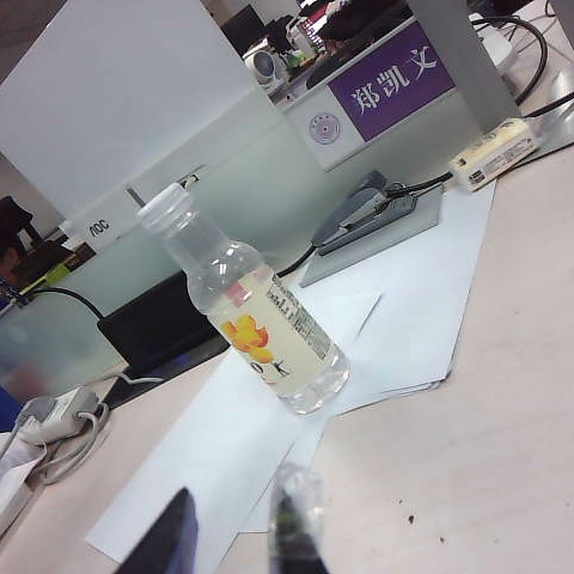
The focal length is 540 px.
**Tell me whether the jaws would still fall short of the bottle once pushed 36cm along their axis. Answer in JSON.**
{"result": false}

